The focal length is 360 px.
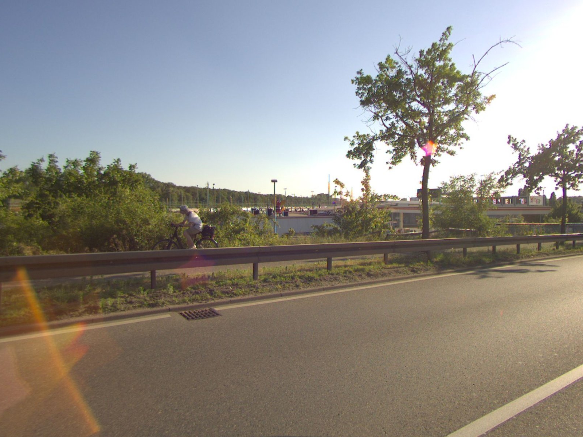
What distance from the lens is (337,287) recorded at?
23.7 ft

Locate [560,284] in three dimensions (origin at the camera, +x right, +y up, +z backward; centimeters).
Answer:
(609, -144, -809)

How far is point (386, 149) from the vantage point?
39.5 feet

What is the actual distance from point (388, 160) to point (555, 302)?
22.4 feet

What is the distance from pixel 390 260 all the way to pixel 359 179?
22.4 feet

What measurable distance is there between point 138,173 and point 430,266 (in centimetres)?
1007

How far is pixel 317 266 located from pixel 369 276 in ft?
4.94

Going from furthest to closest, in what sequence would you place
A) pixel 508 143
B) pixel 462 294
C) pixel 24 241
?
pixel 508 143, pixel 24 241, pixel 462 294

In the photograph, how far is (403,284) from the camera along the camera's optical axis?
25.1ft

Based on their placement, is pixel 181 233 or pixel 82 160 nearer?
pixel 181 233

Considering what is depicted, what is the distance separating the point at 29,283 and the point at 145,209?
3.78m

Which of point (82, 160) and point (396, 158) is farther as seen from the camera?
point (82, 160)

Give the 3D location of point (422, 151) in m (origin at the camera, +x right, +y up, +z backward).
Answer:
(4.27, 2.11, -11.73)

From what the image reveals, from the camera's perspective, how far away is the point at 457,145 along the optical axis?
12.9 meters

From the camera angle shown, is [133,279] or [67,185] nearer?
[133,279]

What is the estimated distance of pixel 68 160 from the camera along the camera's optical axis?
11842 mm

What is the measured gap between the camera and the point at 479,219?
20.2 meters

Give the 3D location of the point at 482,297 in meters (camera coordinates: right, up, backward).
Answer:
(3.52, -1.40, -6.60)

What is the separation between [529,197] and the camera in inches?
1563

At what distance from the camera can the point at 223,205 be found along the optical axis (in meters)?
11.9

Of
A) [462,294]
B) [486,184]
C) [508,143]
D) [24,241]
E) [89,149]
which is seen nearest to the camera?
[462,294]

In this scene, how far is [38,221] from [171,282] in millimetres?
5377

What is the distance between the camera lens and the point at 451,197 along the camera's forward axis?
2040 cm
